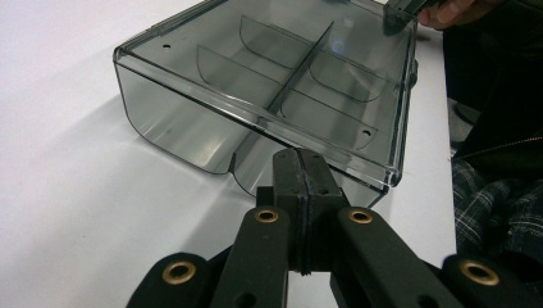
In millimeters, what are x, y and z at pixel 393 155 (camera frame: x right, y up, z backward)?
(50, -1, -115)

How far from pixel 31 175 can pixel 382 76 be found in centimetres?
25.6

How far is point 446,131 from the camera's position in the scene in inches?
8.89

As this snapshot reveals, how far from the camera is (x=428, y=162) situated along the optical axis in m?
0.196

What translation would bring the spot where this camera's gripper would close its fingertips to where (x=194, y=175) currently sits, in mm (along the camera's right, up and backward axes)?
(-50, -3, -31)

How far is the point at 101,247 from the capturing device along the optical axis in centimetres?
11.4

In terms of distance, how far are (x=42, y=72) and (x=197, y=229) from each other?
5.39 inches

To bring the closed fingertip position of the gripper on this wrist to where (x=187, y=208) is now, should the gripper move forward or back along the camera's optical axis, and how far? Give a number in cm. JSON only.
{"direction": "forward", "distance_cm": 2.0}

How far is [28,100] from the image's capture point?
150mm

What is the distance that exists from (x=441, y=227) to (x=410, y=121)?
94mm

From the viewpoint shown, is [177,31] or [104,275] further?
[177,31]

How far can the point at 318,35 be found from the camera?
255 millimetres

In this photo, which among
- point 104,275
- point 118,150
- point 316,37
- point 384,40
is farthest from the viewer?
point 316,37

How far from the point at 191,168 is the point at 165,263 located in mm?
93

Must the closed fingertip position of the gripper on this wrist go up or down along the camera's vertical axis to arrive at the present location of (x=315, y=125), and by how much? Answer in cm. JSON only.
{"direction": "up", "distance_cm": 2.7}

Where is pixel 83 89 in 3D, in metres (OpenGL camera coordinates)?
(-0.112, 0.039, -0.164)

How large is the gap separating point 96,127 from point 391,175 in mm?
149

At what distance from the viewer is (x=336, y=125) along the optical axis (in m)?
0.192

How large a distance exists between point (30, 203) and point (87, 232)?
29mm

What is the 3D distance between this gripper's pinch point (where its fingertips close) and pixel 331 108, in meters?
0.103

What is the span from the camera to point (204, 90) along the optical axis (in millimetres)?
114

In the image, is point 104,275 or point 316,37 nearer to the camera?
point 104,275

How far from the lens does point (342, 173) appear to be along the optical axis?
0.311 ft

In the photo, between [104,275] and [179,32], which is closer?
[104,275]

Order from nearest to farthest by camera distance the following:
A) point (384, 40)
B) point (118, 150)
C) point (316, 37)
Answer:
1. point (118, 150)
2. point (384, 40)
3. point (316, 37)

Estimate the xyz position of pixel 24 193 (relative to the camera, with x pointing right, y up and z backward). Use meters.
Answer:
(-0.107, -0.017, -0.120)

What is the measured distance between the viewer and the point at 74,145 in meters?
0.139
